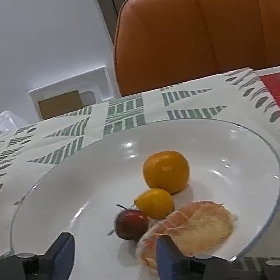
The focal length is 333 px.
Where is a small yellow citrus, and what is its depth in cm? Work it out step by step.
Location: (154, 203)
Edges: (144, 214), (166, 192)
Size in pixels = √((166 − 144)² + (214 − 192)²) = 31 px
True size ≈ 2.4 cm
Distance = focal length × true size ÷ size in pixels = 333 × 2.4 ÷ 31 = 25.8 cm
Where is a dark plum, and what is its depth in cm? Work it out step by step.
Location: (130, 223)
Edges: (125, 240), (137, 209)
Size in pixels = √((137 − 125)² + (240 − 209)²) = 33 px
True size ≈ 2.3 cm
Distance = focal length × true size ÷ size in pixels = 333 × 2.3 ÷ 33 = 23.2 cm
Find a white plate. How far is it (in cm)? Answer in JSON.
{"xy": [246, 153], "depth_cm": 24.6}
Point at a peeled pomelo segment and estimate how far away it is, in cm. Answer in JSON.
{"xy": [198, 230], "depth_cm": 21.2}
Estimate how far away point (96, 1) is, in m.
1.56
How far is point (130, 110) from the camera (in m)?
0.48
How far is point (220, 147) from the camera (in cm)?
27.4
